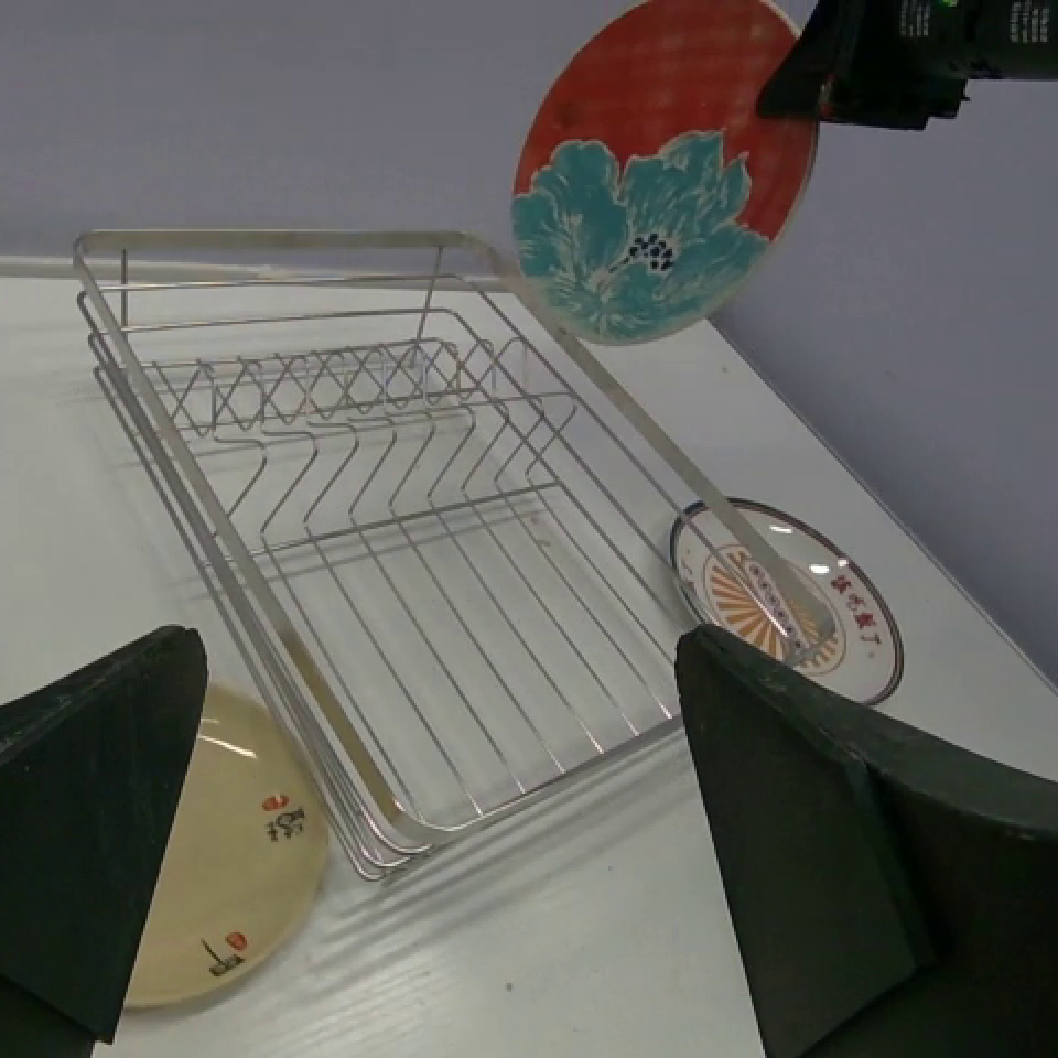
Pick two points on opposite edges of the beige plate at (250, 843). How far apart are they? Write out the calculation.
Actual span ≈ 12.6 cm
Edges: (210, 991), (279, 731)
Apparent span = √((279 - 210)² + (991 - 731)²) = 269 px
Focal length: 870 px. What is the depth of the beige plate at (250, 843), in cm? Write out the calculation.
Distance = focal length × actual span / apparent span = 870 × 12.6 / 269 = 40.8 cm
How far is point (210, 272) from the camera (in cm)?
70.6
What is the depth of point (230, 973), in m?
0.36
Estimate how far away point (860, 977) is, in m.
0.08
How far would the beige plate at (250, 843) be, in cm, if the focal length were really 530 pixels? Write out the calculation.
Distance = focal length × actual span / apparent span = 530 × 12.6 / 269 = 24.8 cm
